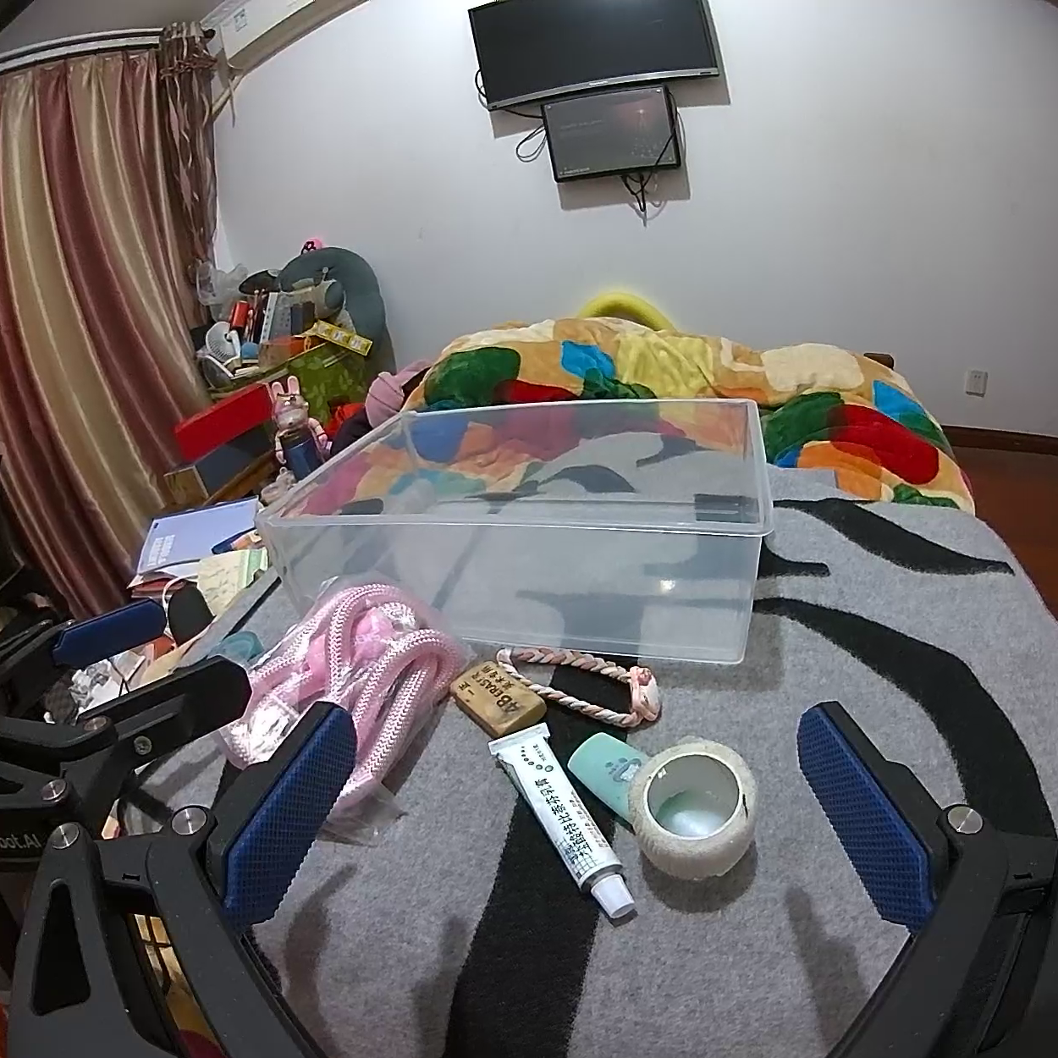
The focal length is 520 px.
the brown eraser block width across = 1.0in
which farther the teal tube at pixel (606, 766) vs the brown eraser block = The brown eraser block
